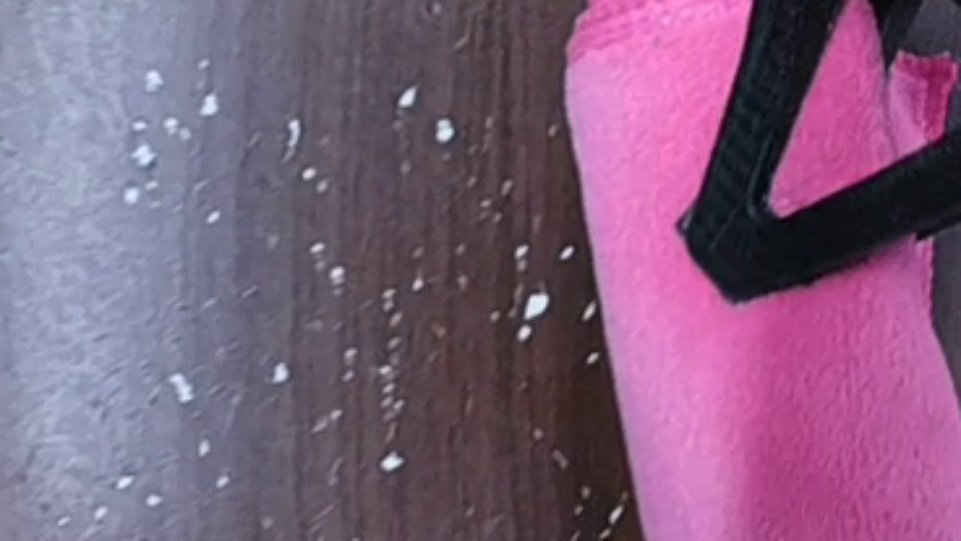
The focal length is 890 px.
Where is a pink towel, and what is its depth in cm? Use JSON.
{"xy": [797, 448], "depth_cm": 13.3}
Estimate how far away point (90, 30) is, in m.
0.156
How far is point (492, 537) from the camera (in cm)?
18.1
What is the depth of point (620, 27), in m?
0.147
